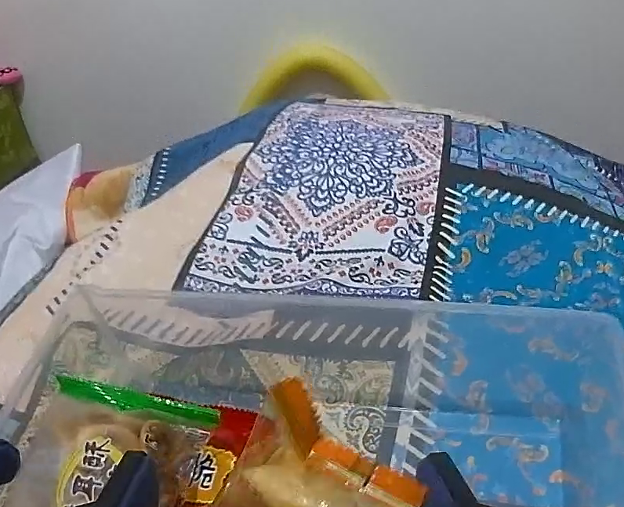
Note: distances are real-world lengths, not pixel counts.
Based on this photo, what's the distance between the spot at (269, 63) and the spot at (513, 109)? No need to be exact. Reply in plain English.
From the spot at (269, 63) to the spot at (513, 109) it is 64 cm.
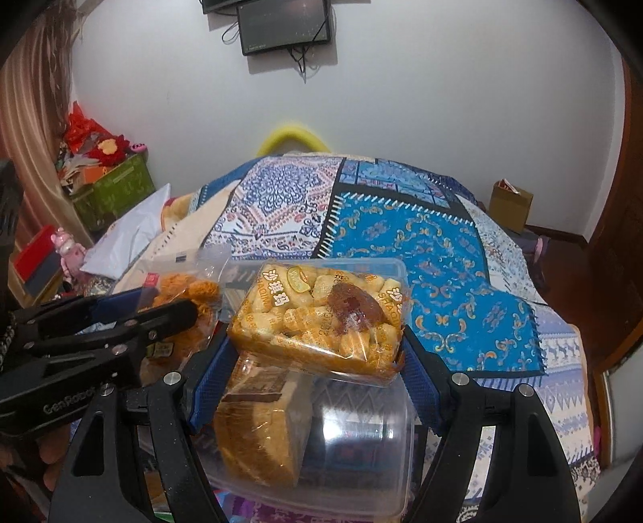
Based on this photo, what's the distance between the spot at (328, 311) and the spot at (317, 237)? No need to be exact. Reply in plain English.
From the spot at (328, 311) to the spot at (317, 237) it is 22 cm.
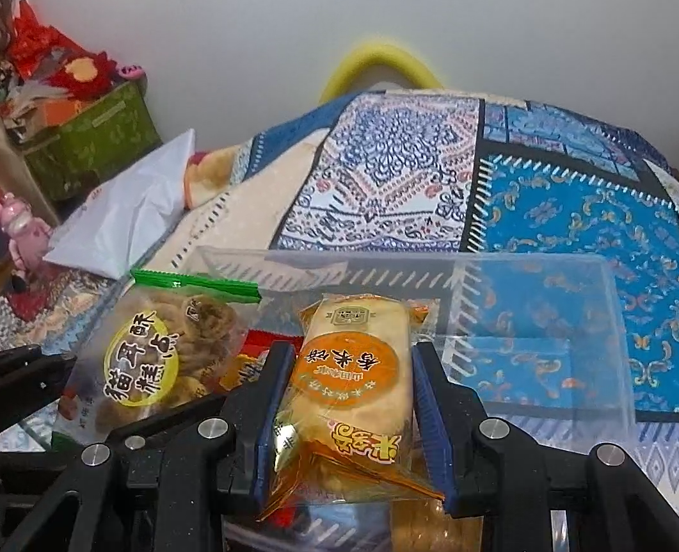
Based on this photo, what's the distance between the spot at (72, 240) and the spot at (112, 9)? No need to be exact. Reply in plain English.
From the spot at (72, 240) to the spot at (112, 9) it is 111 cm.
